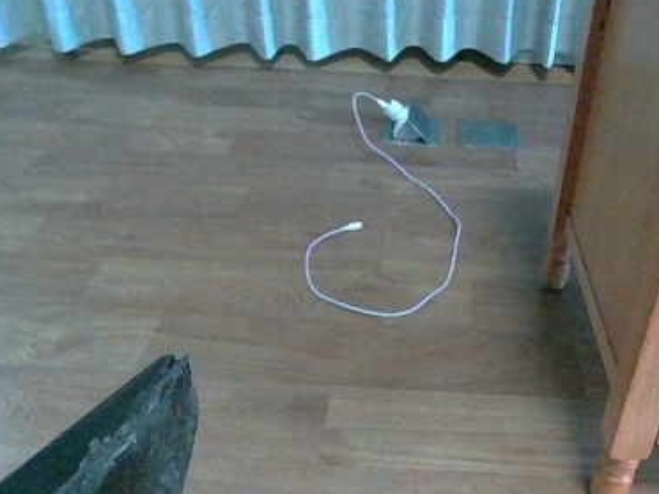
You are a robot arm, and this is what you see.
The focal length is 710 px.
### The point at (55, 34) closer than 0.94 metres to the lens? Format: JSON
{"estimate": false}

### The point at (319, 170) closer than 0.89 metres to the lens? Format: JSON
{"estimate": false}

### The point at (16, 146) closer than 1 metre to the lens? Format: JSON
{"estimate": false}

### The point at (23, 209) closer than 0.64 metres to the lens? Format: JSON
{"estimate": false}

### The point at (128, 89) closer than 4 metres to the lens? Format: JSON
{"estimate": true}

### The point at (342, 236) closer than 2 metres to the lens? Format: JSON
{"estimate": true}

